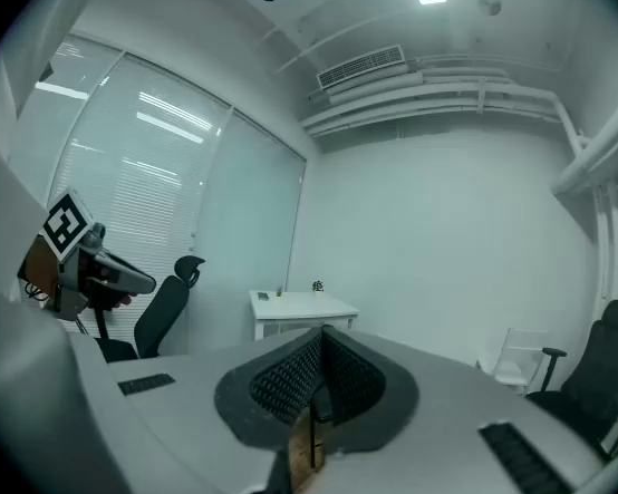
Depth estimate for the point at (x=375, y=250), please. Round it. 169 cm
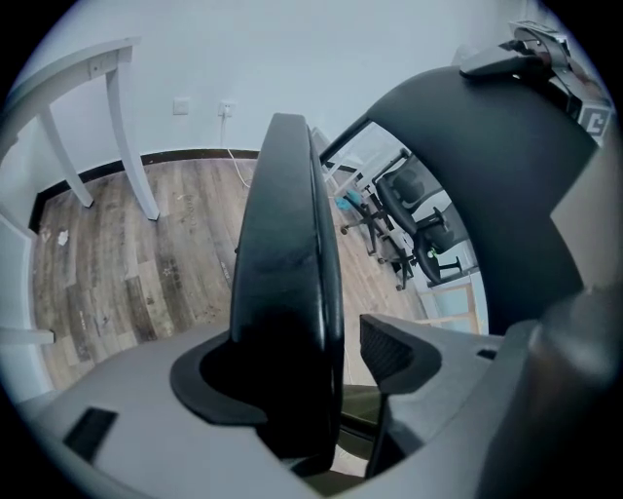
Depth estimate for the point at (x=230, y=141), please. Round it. 81 cm
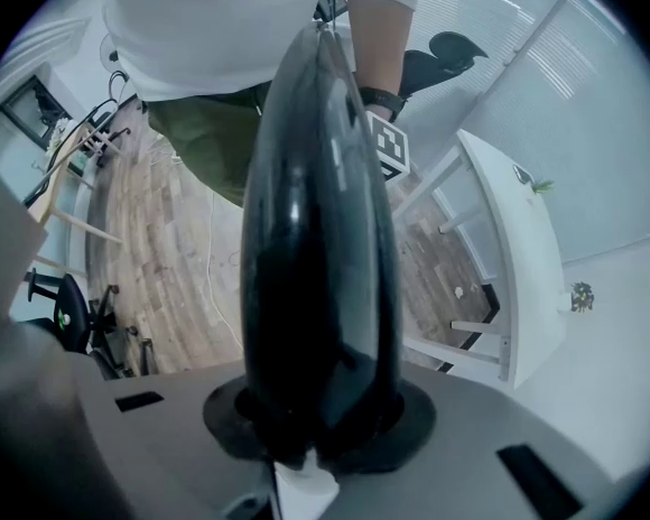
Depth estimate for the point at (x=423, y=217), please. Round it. 119 cm
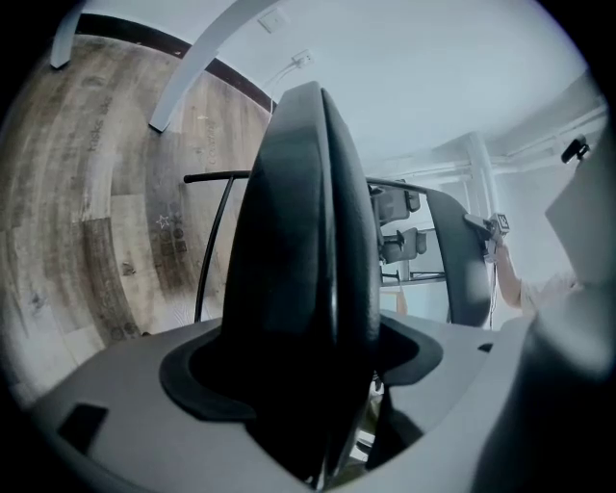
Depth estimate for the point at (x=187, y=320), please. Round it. 31 cm
